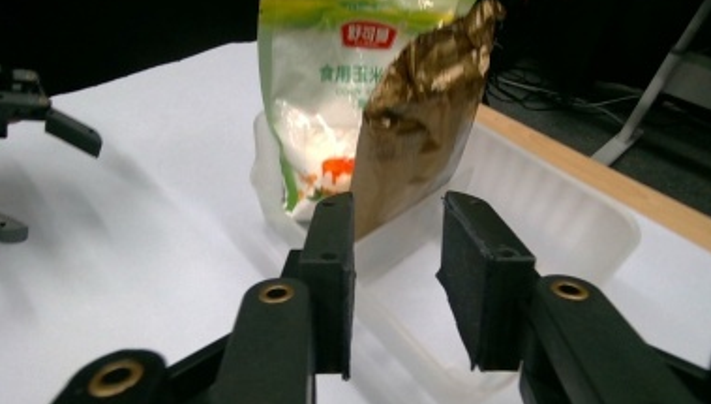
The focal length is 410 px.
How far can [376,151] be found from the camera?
0.204 meters

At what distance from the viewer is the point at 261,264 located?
313 mm

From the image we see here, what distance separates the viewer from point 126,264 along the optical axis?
0.307 metres

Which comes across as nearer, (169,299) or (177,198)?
(169,299)

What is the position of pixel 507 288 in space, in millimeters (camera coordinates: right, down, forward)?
(28, 16, 73)

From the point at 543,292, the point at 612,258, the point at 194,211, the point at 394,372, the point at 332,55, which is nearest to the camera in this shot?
the point at 543,292

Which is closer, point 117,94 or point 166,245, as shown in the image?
point 166,245

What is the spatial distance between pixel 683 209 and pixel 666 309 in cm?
16.1

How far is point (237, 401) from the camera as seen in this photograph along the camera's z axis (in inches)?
1.91

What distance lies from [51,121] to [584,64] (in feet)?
5.624

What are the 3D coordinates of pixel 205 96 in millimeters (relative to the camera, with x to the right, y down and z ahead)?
(-171, -120, 468)

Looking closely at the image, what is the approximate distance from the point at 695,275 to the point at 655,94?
1.373 m

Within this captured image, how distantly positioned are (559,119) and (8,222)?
1.822 metres

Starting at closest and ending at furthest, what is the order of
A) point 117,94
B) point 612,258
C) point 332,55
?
point 612,258, point 332,55, point 117,94

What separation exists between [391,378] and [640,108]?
1.610 m

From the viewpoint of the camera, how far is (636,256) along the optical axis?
13.05 inches

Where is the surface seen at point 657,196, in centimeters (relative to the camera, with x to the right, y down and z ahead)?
(31.4, -0.6, 41.3)

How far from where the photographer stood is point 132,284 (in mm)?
296

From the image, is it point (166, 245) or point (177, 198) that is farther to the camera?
point (177, 198)

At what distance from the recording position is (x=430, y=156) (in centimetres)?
22.2

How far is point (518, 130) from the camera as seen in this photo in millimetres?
484

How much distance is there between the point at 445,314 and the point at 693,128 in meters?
1.989

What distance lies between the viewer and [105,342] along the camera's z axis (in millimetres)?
266
